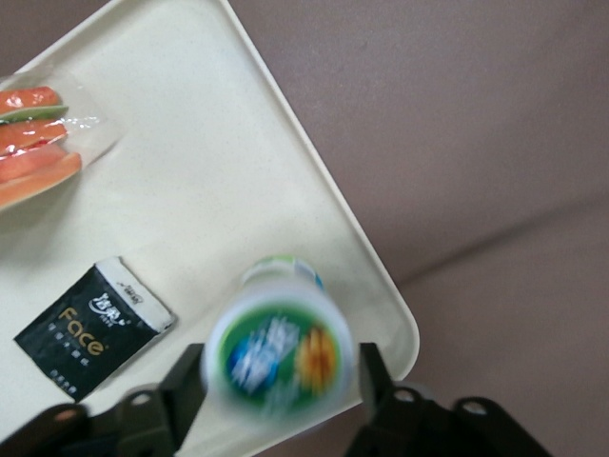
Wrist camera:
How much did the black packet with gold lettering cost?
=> Can't tell from the photo.
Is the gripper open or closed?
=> Open, with its jaws apart.
Judging from the image, how far is the cream tray at (190, 171) from the spot at (279, 350)? No need to be exact.
=> 0.13 meters
what is distance of the spot at (279, 350) to the camera
No need to be exact.
=> 0.13 meters
what depth is the cream tray at (190, 171) at
No need to be exact.
=> 0.22 meters
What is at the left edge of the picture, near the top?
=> A clear plastic package with orange and green contents.
